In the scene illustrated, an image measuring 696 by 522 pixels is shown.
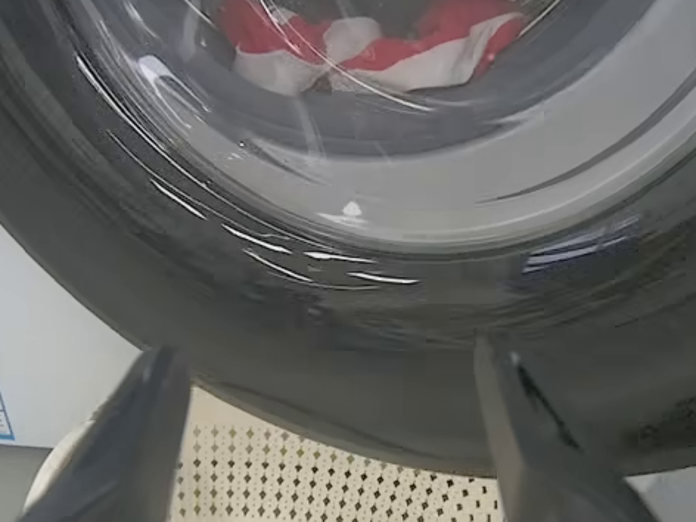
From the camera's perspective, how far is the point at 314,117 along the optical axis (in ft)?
1.304

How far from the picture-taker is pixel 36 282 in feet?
1.420

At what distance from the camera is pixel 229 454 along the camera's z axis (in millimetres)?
501

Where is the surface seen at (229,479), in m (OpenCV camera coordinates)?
(-0.083, 0.153, 0.512)

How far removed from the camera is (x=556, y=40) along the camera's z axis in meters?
0.375

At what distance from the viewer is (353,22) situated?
0.395m

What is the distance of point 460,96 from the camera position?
395 mm

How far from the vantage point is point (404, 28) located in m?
0.398

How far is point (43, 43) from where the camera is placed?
0.325m

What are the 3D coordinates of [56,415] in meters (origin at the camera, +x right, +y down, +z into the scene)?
(-0.204, 0.108, 0.512)

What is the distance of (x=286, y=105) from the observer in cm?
39.5
